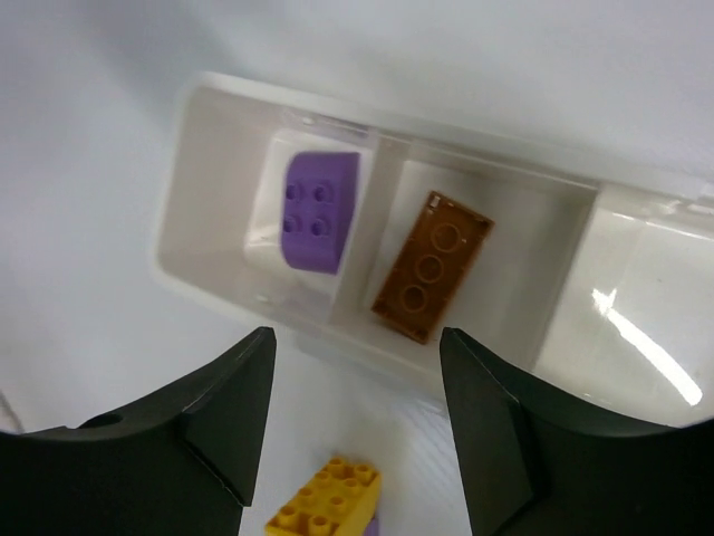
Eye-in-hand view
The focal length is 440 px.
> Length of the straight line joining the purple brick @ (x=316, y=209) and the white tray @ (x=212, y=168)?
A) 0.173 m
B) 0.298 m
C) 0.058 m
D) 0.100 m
C
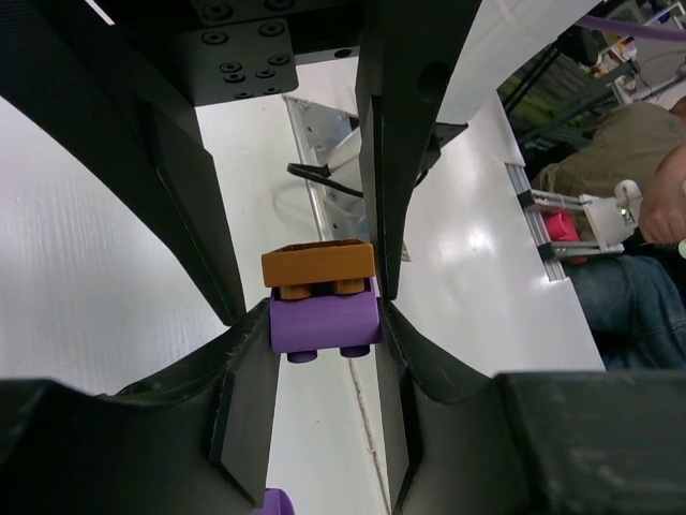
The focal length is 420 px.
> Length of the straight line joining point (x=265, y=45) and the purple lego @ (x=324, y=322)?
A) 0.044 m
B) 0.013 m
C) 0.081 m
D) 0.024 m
C
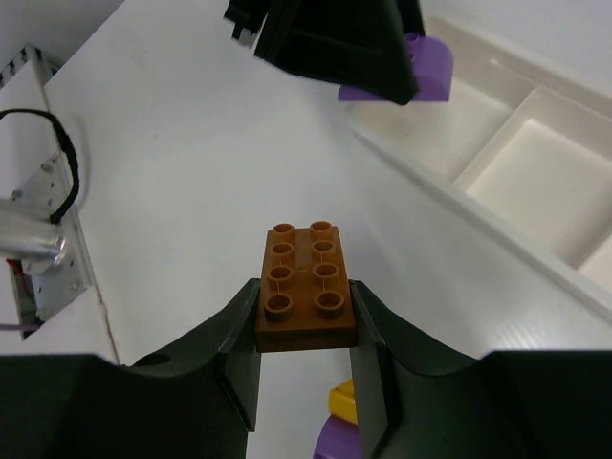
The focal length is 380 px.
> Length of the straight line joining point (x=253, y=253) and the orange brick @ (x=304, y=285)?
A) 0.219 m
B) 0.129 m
A
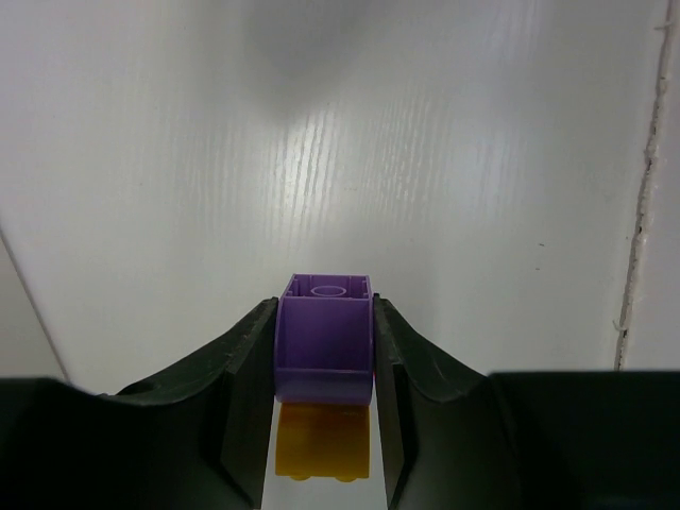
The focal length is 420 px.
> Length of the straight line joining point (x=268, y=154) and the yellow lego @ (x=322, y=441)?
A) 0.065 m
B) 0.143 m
B
